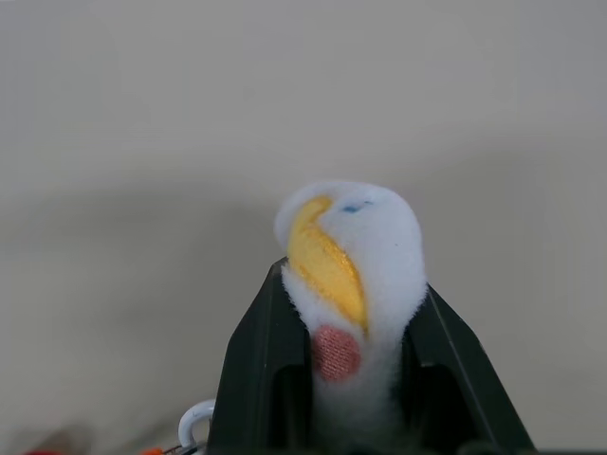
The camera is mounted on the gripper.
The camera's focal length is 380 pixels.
- pixel (286, 286) camera distance: 0.071m
- distance camera to pixel (312, 298): 0.065m
- pixel (283, 313) depth value: 0.066m
